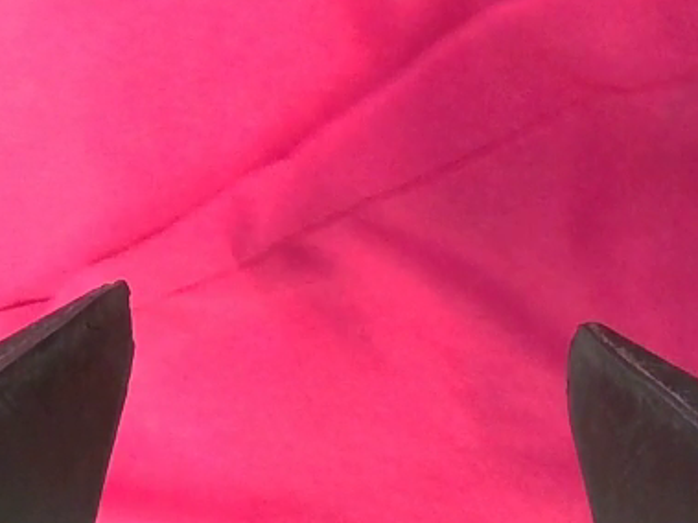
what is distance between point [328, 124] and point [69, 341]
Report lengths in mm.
approx 82 mm
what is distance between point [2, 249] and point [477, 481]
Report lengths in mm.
approx 149 mm
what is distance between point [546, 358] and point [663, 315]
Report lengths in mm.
approx 27 mm
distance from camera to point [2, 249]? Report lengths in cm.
Around 23.2 cm.
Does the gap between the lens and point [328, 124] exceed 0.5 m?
No
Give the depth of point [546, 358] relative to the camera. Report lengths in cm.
Its depth is about 17.6 cm.
